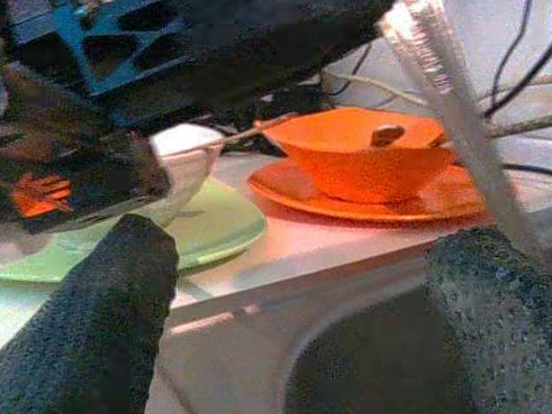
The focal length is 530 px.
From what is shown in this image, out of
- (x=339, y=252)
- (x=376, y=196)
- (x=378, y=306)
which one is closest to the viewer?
(x=378, y=306)

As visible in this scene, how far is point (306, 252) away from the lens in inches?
13.57

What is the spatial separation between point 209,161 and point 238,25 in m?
0.215

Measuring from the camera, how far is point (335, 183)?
0.422 metres

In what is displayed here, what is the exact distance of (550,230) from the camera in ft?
1.284

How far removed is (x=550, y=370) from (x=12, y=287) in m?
0.276

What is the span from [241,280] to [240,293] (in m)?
0.020

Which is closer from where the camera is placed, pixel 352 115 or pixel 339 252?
pixel 339 252

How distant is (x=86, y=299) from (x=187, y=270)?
0.775 ft

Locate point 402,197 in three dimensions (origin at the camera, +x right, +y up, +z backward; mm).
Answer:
(102, 8, -428)

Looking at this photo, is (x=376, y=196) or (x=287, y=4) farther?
(x=376, y=196)

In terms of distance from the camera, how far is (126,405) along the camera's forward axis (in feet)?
0.233

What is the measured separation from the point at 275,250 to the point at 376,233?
8.2cm

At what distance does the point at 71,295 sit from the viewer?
7.5 cm

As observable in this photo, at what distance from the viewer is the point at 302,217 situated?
413 mm

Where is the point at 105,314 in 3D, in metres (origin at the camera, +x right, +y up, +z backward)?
(-0.024, -0.015, -0.073)

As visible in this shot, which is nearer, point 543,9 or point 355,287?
point 355,287

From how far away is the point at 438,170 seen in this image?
0.408 metres

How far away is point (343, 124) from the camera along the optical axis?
52.6 cm

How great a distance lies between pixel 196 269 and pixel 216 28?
214 millimetres

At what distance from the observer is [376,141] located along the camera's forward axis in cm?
36.5

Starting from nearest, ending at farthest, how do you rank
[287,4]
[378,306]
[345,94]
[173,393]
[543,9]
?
[287,4], [173,393], [378,306], [543,9], [345,94]

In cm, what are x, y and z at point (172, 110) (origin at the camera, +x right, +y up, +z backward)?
(-2.5, 2.3, -12.5)
